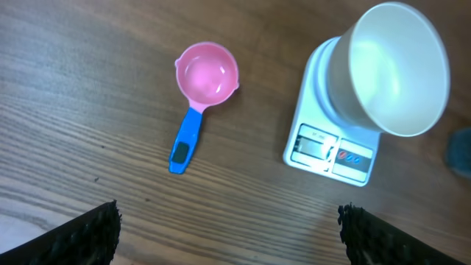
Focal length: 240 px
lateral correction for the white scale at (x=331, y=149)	right
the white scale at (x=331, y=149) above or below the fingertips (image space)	above
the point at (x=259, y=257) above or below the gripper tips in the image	below
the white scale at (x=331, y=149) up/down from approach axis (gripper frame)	down 0.104 metres
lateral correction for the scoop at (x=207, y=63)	left
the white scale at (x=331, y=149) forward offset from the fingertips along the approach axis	0.234 metres
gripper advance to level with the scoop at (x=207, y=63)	0.245 metres
